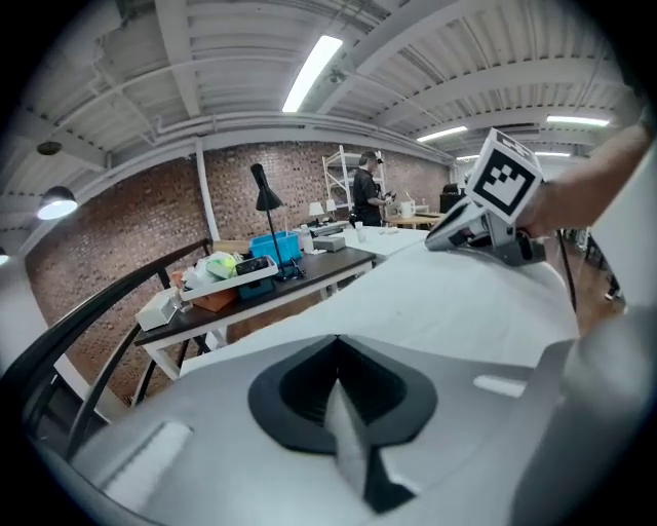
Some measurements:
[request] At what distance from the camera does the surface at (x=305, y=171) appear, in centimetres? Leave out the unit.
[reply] 265.3
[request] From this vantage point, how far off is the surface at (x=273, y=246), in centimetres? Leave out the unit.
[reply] 87.8
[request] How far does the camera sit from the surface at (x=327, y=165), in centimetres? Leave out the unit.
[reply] 275.7
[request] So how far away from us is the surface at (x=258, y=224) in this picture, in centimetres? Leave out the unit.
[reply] 245.4
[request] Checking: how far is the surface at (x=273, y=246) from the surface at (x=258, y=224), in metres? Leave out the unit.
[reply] 1.892
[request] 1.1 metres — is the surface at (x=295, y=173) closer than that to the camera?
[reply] nope
